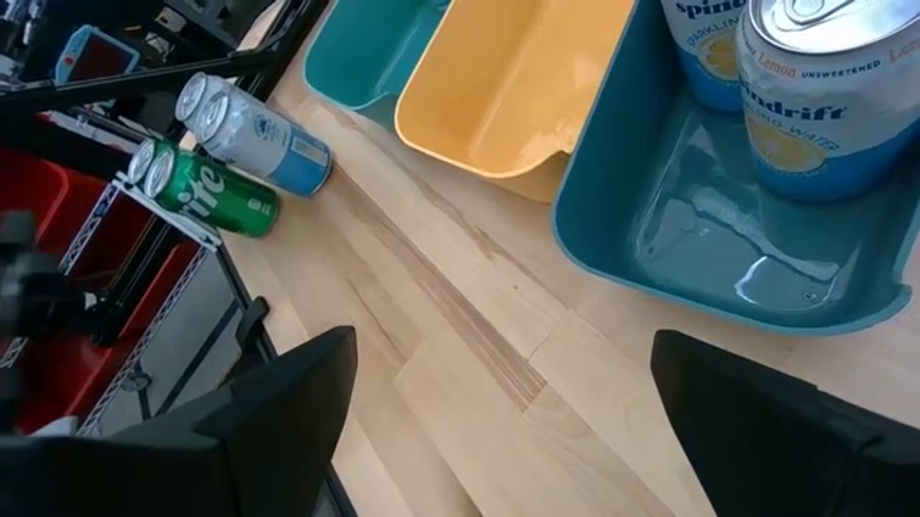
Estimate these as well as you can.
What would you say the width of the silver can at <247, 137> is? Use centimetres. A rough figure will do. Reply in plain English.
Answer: The span of the silver can at <247, 137> from edge to edge is 6 centimetres.
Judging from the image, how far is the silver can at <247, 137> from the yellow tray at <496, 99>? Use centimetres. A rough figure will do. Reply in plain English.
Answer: As the crow flies, the silver can at <247, 137> to the yellow tray at <496, 99> is 23 centimetres.
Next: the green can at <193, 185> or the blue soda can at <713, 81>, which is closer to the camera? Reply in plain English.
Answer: Of the green can at <193, 185> and the blue soda can at <713, 81>, nearest the camera position is the blue soda can.
